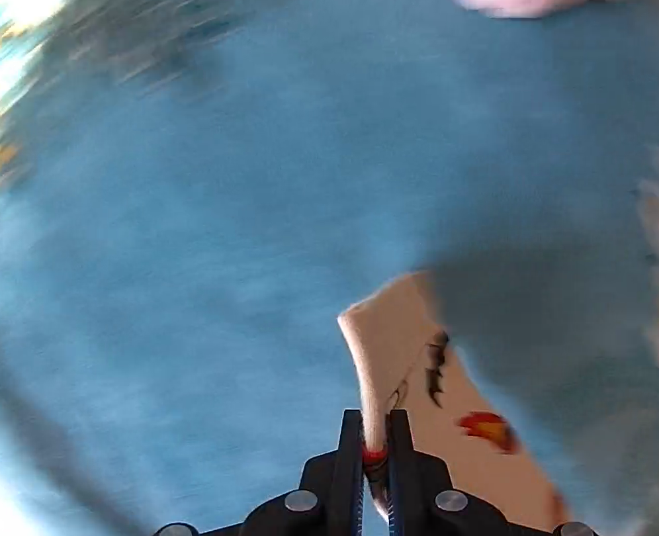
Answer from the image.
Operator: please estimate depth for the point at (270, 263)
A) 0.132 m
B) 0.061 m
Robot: A)
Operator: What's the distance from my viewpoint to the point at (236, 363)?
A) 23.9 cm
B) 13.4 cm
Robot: B)
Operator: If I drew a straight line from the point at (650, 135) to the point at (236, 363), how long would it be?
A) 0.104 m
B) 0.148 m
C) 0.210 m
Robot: C)
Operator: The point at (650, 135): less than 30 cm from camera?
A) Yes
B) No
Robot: A)
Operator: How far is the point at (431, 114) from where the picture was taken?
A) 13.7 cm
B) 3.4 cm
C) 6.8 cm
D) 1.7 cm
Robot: A)
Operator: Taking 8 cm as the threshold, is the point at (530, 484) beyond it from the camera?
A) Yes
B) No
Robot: A)
